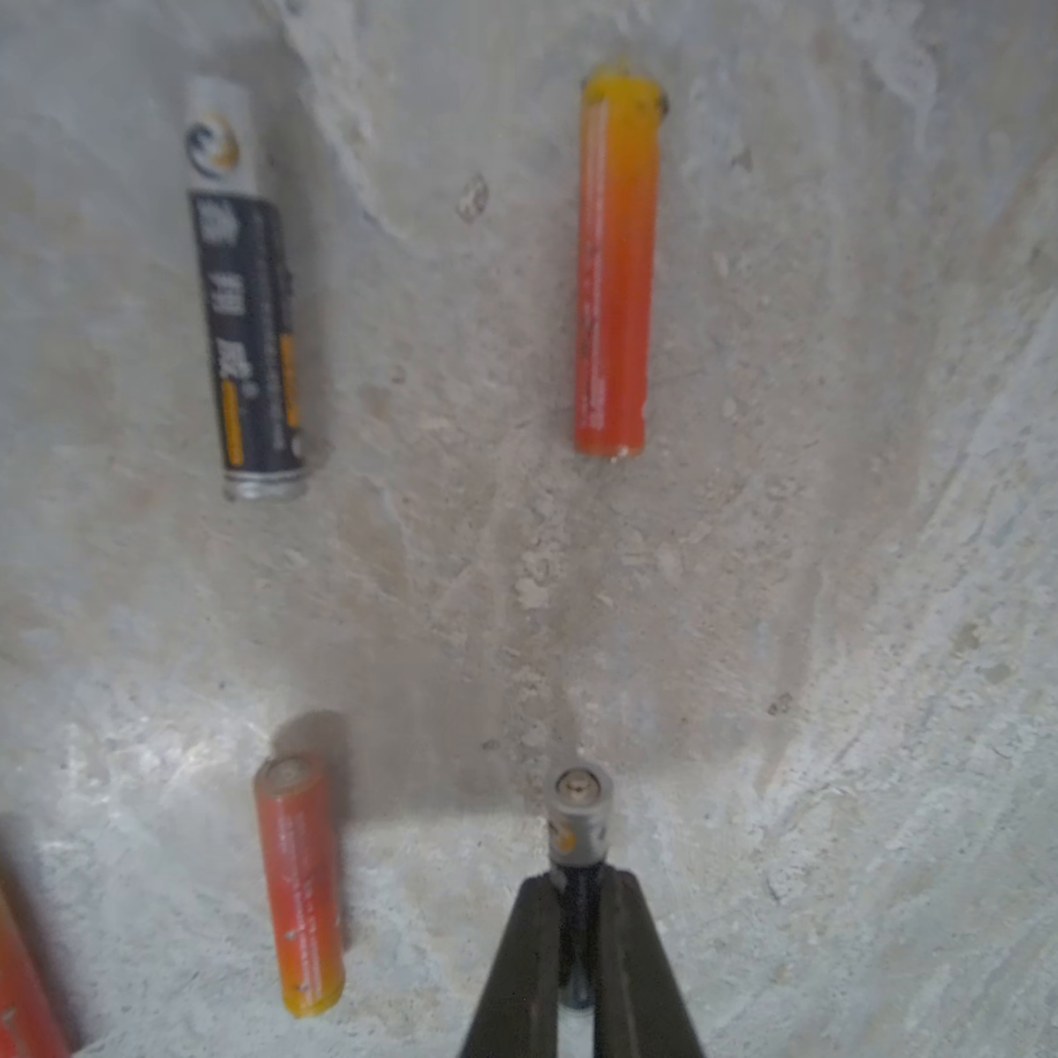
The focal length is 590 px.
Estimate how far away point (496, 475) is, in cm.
9.2
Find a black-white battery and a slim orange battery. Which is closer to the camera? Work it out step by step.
Black-white battery: at (239, 226), depth: about 6.8 cm
Slim orange battery: at (292, 784), depth: about 9.2 cm
Compare the depths: 6.8 < 9.2
Closer: black-white battery
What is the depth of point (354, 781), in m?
0.10
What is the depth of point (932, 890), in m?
0.14
